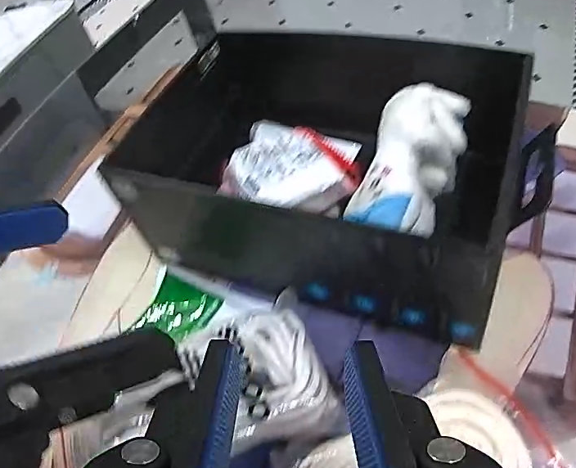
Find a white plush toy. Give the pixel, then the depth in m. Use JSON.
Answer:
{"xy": [418, 137], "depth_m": 0.210}

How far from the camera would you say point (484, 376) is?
19.1 cm

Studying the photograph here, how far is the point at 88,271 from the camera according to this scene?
27.8cm

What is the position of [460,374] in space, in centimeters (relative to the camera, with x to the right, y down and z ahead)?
(7.1, 5.8, 19.4)

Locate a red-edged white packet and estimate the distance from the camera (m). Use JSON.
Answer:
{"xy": [290, 167], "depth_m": 0.239}

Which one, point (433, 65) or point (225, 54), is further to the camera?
point (225, 54)

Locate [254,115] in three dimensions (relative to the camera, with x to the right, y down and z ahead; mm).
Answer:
(-21, -74, 308)

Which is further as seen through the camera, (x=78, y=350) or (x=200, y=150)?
(x=200, y=150)

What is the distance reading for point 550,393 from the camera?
0.179 meters

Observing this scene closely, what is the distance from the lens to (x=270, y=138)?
25.4cm

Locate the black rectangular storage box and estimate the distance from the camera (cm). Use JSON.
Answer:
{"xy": [332, 240], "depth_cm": 17.5}

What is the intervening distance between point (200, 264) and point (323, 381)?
89 millimetres

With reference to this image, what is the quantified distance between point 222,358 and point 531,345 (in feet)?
0.482

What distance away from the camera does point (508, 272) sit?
217 millimetres

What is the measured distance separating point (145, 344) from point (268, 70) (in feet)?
0.632

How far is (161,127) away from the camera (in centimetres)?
24.5

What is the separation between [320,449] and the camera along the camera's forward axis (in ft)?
0.575

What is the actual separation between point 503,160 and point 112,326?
0.223 meters

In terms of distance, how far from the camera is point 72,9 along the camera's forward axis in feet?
2.835

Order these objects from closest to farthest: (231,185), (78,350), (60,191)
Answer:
1. (78,350)
2. (231,185)
3. (60,191)
